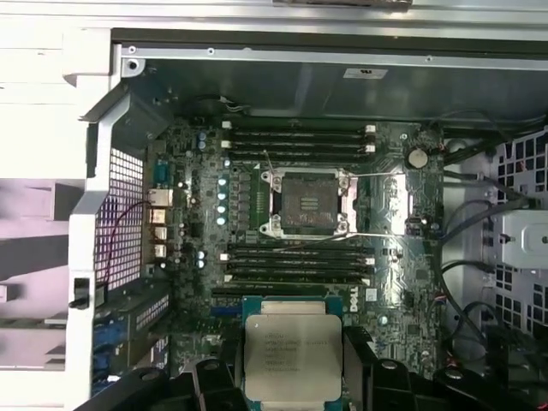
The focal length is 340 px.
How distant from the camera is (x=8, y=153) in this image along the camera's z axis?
38.0 cm

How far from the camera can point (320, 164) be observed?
0.36m

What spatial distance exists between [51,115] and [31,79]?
0.05m

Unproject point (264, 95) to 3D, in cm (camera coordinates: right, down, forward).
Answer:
(-0.9, -10.1, 30.0)

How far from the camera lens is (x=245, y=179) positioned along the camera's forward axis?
358 millimetres

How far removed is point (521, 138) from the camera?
1.102 feet

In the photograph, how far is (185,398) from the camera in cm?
9.6

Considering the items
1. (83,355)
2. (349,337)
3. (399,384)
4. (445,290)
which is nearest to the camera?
(399,384)

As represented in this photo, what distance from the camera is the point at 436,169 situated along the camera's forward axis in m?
0.36

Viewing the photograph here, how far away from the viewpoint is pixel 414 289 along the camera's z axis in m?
0.36

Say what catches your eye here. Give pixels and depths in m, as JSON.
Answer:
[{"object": "motherboard", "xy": [402, 283], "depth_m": 0.360}, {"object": "socket", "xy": [308, 202], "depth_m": 0.359}]

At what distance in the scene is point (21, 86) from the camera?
15.05 inches

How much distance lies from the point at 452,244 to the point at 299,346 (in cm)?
29.7

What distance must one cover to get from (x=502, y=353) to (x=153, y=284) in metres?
0.33

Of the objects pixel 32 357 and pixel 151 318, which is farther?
pixel 32 357

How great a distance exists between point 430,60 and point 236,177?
0.698 ft

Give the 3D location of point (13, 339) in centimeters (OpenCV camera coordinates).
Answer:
(-28.7, 14.3, 36.8)

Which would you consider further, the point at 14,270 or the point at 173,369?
the point at 173,369
